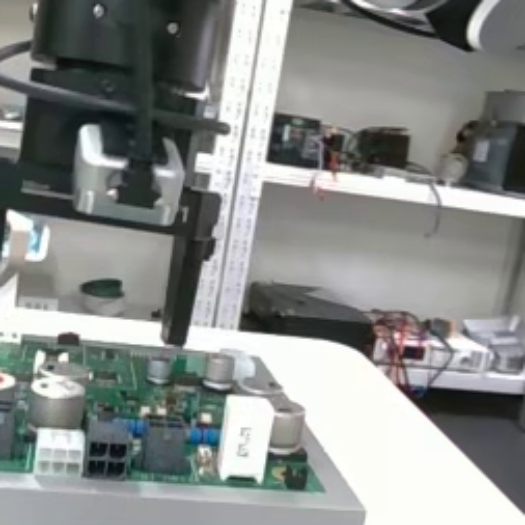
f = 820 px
In the picture, if the white connector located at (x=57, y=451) slid a little to the right, would the sideways gap between the white connector and the white block located at (x=245, y=428) widen?
Answer: No
Reading the image from its left edge, does the white block located at (x=245, y=428) come later than the white connector?
Answer: Yes
